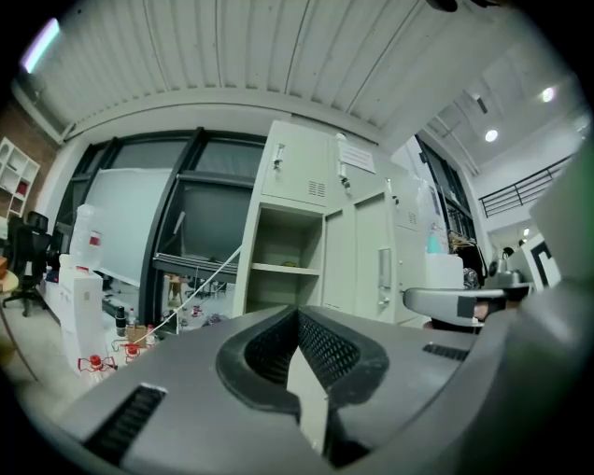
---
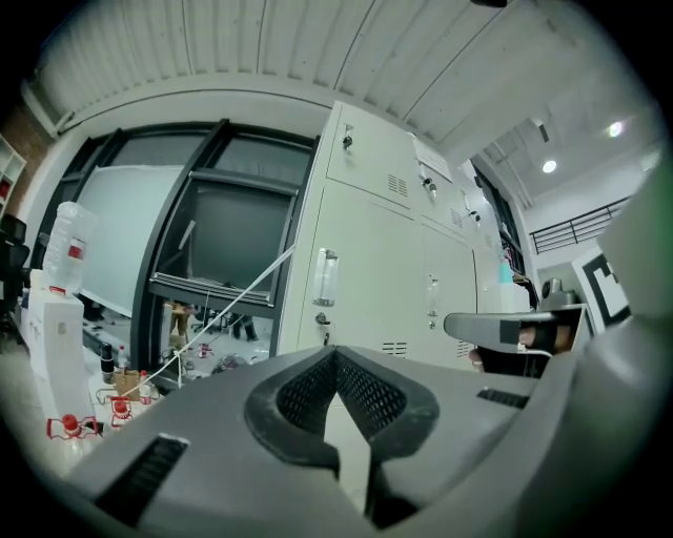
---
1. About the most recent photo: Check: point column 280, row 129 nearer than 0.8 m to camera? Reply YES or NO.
NO
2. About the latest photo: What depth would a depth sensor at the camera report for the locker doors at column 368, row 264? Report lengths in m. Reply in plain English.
I'd estimate 0.326 m.
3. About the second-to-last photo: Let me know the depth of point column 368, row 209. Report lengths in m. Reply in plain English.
0.363 m from the camera.
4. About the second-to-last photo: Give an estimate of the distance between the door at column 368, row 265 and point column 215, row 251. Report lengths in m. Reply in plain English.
Somewhere around 1.321 m.
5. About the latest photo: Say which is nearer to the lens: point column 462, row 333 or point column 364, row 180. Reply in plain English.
Looks like point column 462, row 333.
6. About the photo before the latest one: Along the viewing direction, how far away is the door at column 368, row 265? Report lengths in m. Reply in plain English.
Somewhere near 0.331 m.
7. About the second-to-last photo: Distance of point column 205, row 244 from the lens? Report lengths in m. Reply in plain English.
The depth is 1.224 m.
